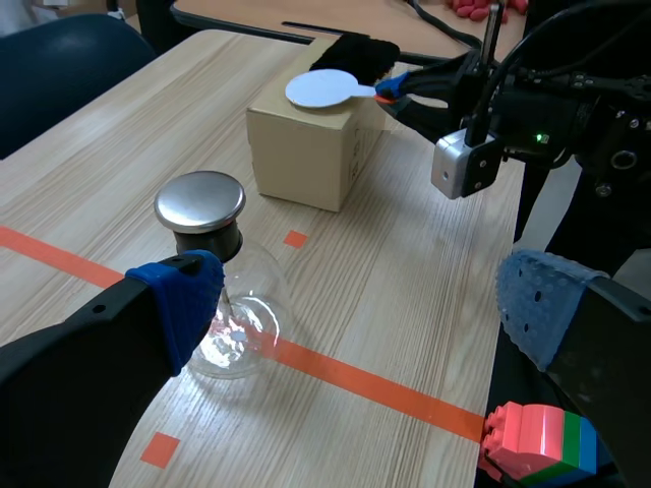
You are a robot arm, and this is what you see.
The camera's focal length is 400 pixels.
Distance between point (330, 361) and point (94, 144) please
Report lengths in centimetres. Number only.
41.5
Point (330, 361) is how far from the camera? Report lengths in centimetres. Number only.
32.1
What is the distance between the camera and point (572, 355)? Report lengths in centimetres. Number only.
8.9
